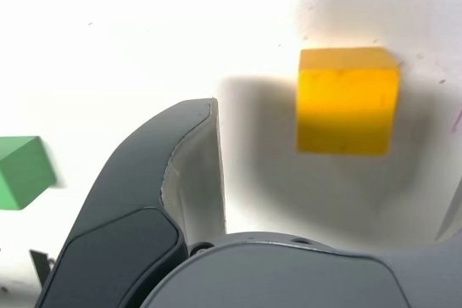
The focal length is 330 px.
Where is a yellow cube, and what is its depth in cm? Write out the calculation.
Location: (346, 99)
Edge pixels: (297, 101), (397, 101)
Span in the image = 397 - 297 = 100 px
Actual span ≈ 4.0 cm
Depth = focal length * actual span / span in the image = 330 * 4.0 / 100 = 13.2 cm
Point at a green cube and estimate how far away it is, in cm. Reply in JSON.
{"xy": [5, 171], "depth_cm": 21.9}
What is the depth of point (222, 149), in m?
0.215
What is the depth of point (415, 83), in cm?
16.9
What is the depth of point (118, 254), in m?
0.068
